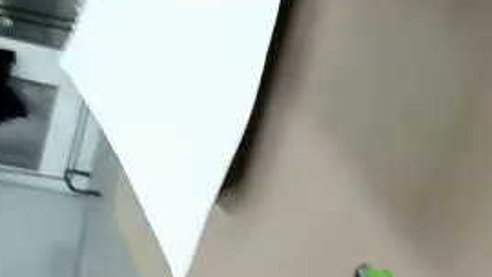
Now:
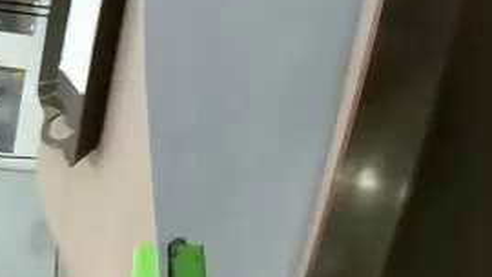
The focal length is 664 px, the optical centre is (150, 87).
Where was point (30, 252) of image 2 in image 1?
out of view
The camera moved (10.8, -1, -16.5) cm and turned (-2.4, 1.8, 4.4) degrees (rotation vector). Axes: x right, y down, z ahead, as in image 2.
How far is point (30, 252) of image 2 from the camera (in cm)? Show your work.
In image 1: out of view, so can't triangulate
Depth by eye ~ 458.4 cm
